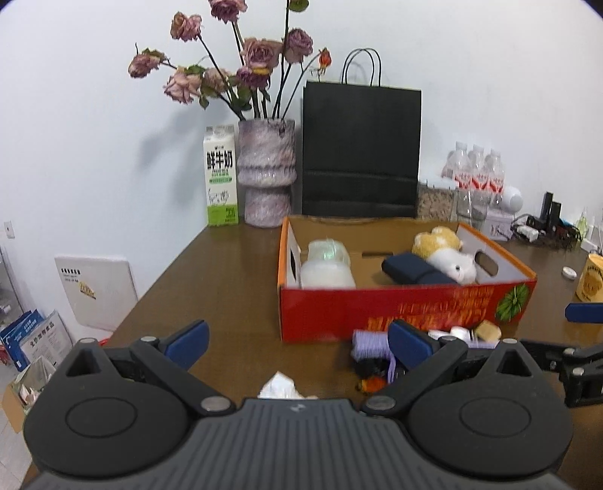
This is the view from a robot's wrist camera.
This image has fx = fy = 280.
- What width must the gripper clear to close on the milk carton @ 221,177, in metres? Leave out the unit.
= 0.073
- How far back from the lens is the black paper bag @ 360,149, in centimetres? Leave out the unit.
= 56.2
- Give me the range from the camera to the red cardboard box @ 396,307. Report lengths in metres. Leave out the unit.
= 0.267
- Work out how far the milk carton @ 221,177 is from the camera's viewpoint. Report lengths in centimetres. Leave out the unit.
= 60.9
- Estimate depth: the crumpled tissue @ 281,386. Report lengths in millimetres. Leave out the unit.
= 222
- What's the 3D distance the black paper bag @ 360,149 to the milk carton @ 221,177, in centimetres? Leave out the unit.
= 31.5
